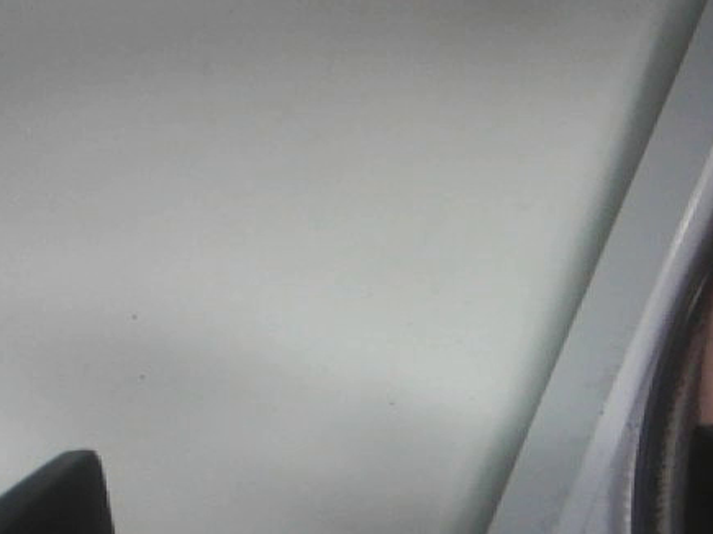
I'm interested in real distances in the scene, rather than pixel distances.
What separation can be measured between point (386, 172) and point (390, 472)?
0.090 meters

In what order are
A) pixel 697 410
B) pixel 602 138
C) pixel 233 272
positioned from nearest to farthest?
pixel 697 410 < pixel 233 272 < pixel 602 138

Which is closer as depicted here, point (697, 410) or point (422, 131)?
point (697, 410)

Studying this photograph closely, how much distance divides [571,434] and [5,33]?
17.5 cm

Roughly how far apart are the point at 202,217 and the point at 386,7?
7.7 cm

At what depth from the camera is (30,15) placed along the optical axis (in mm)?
204

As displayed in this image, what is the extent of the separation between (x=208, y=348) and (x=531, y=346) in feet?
0.328

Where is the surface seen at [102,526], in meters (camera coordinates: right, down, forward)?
(-0.036, 0.037, 0.118)

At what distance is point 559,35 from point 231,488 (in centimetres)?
16.4

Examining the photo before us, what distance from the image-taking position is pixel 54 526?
102 mm

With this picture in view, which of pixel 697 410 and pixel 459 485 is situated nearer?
pixel 697 410

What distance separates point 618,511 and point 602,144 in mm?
110

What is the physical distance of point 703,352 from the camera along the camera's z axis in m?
0.201

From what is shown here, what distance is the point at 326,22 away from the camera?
0.738 ft

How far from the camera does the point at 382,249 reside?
0.781 feet

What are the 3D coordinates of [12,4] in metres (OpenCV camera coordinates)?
(-0.082, -0.063, 0.203)

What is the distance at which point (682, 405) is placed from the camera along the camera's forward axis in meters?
0.207

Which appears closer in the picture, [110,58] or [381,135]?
[110,58]

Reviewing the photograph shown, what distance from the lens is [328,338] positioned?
23.7 cm

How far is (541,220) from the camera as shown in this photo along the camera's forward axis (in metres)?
0.251

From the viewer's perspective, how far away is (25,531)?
0.313ft

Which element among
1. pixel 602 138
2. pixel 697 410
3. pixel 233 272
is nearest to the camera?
pixel 697 410

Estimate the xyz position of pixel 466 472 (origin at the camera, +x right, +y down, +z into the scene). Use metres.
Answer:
(0.034, 0.065, 0.255)
